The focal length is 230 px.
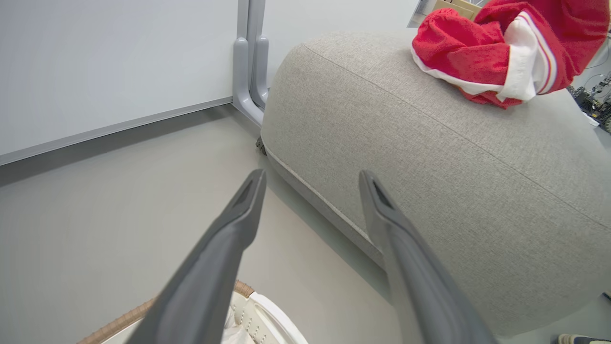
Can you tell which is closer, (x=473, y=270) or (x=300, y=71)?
(x=473, y=270)

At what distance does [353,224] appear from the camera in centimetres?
40.3

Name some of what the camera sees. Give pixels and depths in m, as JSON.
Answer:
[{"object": "seat", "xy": [429, 167], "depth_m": 0.288}]

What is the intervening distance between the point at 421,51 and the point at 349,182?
21.9 centimetres

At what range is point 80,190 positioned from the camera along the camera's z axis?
44.2 centimetres

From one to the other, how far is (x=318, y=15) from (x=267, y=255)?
70.9 centimetres

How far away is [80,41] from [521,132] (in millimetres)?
662

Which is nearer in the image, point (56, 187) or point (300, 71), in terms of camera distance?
point (300, 71)

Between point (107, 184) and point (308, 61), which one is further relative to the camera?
point (107, 184)

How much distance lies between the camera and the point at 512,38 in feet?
0.868

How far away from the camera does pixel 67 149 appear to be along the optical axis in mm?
498

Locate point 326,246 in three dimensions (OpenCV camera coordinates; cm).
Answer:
(4.4, 17.4, 49.3)

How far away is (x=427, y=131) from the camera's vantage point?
290mm

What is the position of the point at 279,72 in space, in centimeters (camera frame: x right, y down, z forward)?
(-4.7, -16.5, 42.2)

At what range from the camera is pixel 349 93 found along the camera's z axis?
0.336 meters

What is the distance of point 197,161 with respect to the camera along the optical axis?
0.568 metres

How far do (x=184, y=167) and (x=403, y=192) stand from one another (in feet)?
1.567

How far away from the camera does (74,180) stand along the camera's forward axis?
17.78 inches
